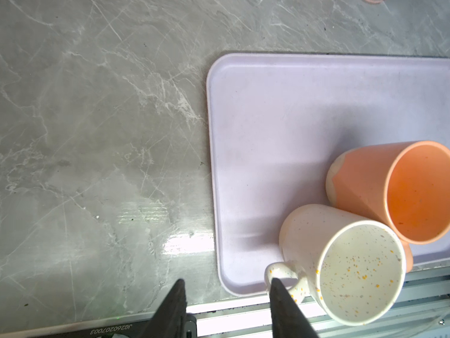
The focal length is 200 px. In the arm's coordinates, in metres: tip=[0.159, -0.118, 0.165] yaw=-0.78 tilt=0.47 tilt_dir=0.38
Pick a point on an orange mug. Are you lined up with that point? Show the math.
Orange mug: pixel (397, 183)
Spot straight below the gripper: (204, 214)
Gap right in the image ≈ 0.229 m
Gap up in the image ≈ 0.035 m
Image right, in the arm's axes = (cos(yaw), sin(yaw)) = (cos(-0.78), sin(-0.78)) = (0.711, -0.703)
Image up, in the arm's axes = (-sin(yaw), cos(yaw)) = (0.703, 0.711)
Move = gap right × image right + gap up × image up = 0.229 × (0.711, -0.703) + 0.035 × (0.703, 0.711) = (0.187, -0.136) m
Target = tip + move = (0.159, -0.118) + (0.187, -0.136) = (0.346, -0.254) m
Length of the move = √(0.187² + (-0.136)²) = 0.231 m
Lined up (within 0.02 m)? 0.231 ≥ 0.02, so no
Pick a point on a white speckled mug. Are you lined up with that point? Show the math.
White speckled mug: pixel (343, 252)
Spot straight below the gripper: (204, 214)
Gap right in the image ≈ 0.167 m
Gap up in the image ≈ -0.044 m
Image right, in the arm's axes = (cos(yaw), sin(yaw)) = (cos(-0.78), sin(-0.78)) = (0.711, -0.703)
Image up, in the arm's axes = (-sin(yaw), cos(yaw)) = (0.703, 0.711)
Move = gap right × image right + gap up × image up = 0.167 × (0.711, -0.703) + (-0.044) × (0.703, 0.711) = (0.088, -0.149) m
Target = tip + move = (0.159, -0.118) + (0.088, -0.149) = (0.247, -0.267) m
Length of the move = √(0.088² + (-0.149)²) = 0.173 m
Lined up (within 0.02 m)? 0.173 ≥ 0.02, so no
